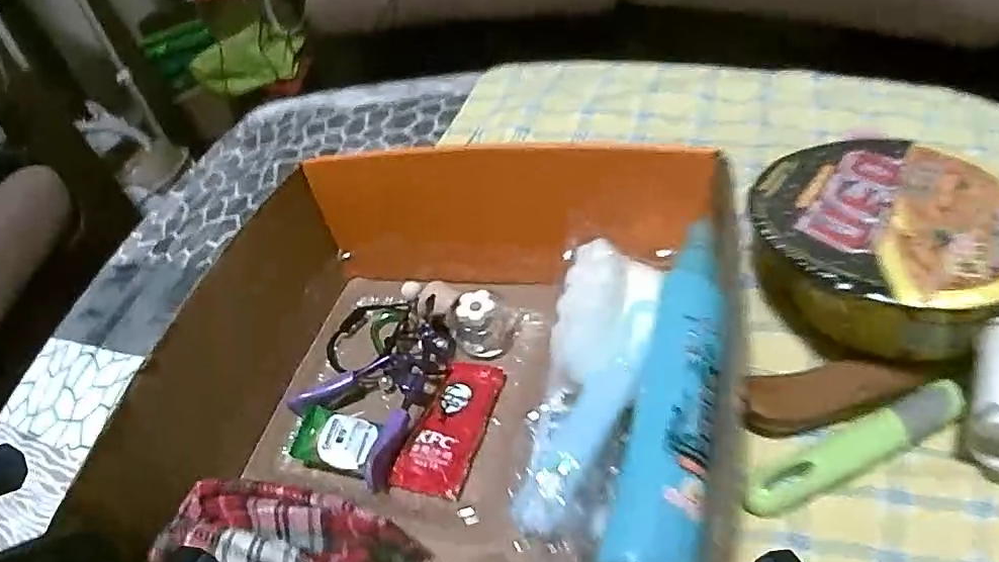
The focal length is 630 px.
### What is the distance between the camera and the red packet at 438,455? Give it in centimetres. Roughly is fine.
It's about 30 cm away.

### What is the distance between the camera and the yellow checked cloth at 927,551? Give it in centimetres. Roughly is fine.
It's about 21 cm away.

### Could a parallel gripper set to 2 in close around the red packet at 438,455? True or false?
True

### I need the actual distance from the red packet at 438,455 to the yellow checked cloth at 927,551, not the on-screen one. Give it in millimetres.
I get 233 mm.

